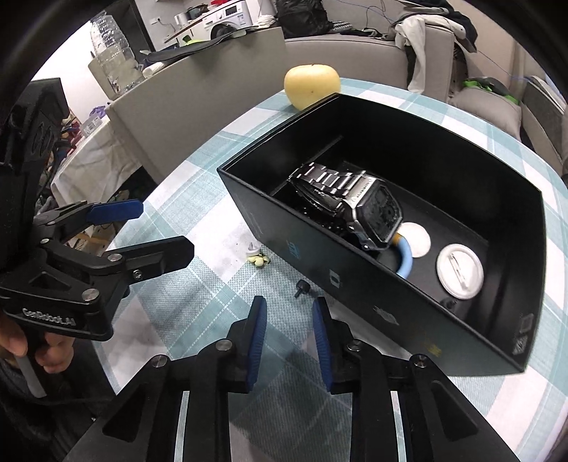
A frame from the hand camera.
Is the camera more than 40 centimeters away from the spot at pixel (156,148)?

No

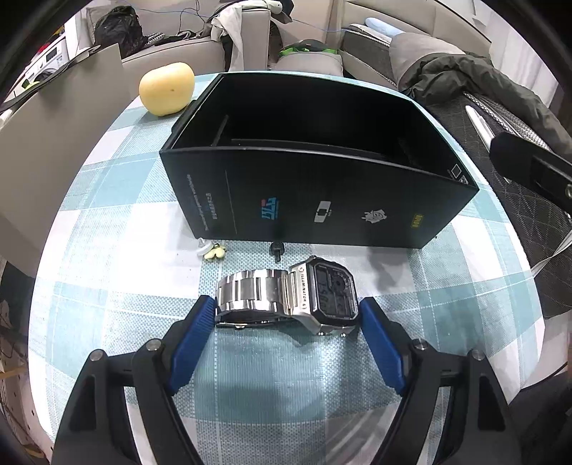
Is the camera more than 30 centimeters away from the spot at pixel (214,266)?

No

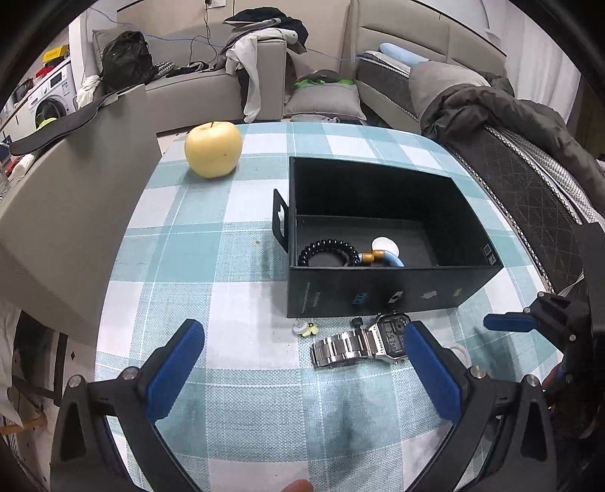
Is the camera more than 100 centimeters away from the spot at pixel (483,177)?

No

